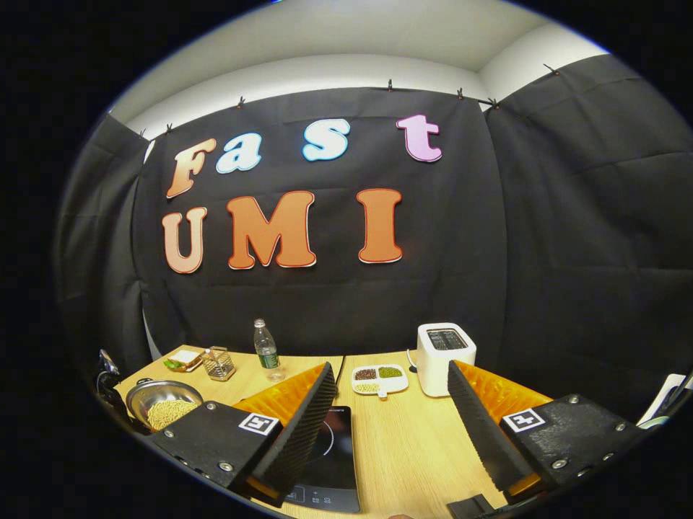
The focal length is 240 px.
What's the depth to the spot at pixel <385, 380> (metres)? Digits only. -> 0.546
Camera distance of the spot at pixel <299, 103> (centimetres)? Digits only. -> 85.1
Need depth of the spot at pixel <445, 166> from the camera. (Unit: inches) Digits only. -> 32.6
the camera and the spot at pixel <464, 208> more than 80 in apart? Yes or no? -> no
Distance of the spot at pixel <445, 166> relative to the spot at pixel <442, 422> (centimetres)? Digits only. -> 100.2
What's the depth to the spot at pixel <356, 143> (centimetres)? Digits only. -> 83.9
